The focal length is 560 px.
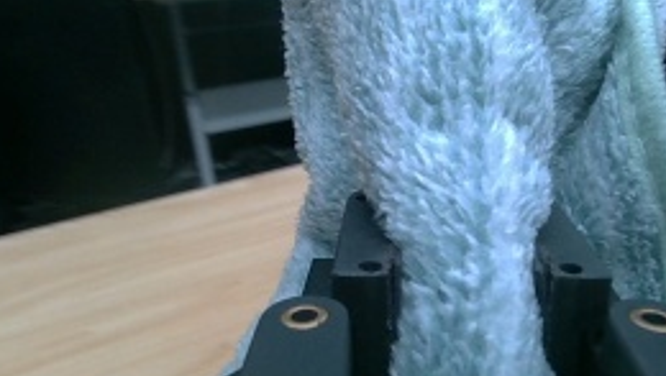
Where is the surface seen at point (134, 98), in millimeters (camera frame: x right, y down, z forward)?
(-531, -241, 1572)

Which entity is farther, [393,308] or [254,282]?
[254,282]

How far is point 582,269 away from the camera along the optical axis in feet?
0.250

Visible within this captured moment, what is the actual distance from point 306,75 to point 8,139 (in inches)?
72.05

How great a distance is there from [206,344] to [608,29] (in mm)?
305

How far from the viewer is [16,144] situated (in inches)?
66.87

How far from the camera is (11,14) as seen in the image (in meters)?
1.531

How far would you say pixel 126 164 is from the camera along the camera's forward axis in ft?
5.457

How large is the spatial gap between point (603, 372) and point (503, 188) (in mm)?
29

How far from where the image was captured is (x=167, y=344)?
34.8 cm

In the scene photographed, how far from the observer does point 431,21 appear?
0.084 meters

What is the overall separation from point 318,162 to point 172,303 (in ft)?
1.009

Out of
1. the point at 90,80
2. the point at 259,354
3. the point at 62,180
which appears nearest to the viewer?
the point at 259,354

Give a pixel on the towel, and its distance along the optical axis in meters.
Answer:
(464, 149), 0.082 meters

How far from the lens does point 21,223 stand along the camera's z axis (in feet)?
5.828

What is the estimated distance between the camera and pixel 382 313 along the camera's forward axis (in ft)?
0.255

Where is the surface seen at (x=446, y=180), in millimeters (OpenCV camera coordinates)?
(17, -1, 82)

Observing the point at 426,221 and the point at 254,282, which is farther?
the point at 254,282
